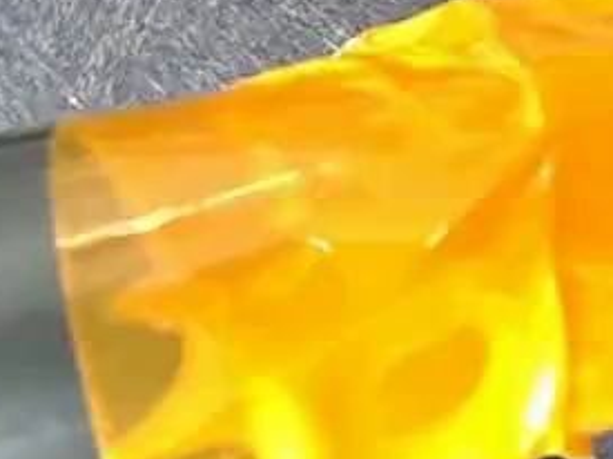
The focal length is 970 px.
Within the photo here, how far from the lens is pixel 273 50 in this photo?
0.69m

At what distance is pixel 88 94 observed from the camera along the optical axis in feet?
2.65

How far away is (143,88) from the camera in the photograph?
77.4 cm

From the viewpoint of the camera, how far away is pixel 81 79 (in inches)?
31.80
